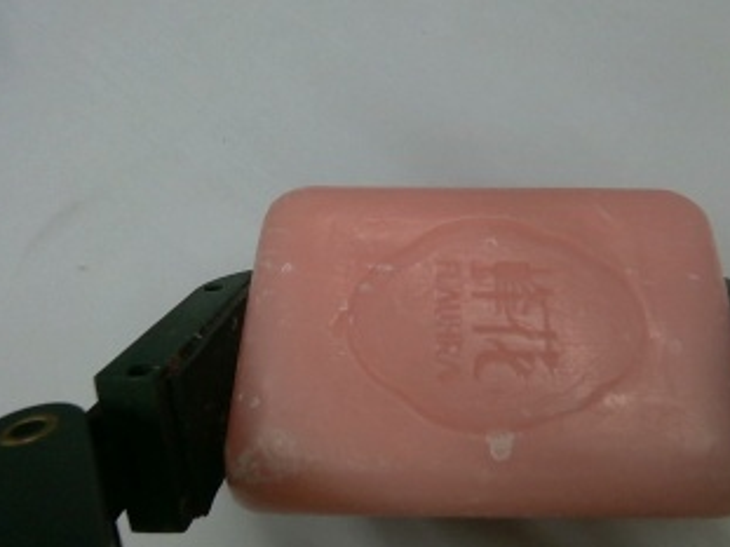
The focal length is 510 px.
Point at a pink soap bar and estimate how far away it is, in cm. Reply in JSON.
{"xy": [491, 362], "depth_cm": 7.1}
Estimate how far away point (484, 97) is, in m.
0.152
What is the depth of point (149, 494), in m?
0.067
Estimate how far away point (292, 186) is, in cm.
14.2
